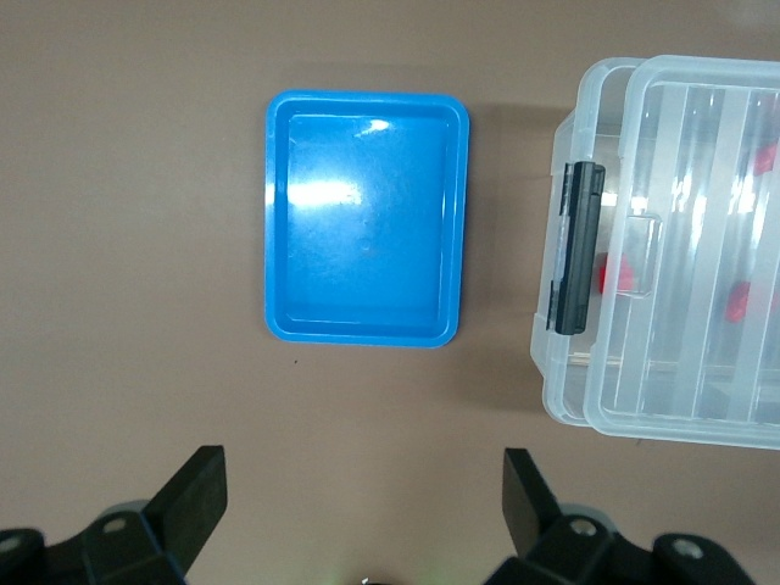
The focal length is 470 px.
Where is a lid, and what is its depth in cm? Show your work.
Location: (367, 167)
Opposite edges: (358, 342), (369, 93)
Span in the image = √((369 - 358)² + (342 - 93)²) = 249 px
Actual span ≈ 32.8 cm
Depth = focal length × actual span / span in the image = 470 × 32.8 / 249 = 61.9 cm
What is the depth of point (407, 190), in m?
0.646
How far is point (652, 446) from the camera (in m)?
0.697
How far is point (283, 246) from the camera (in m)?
0.653
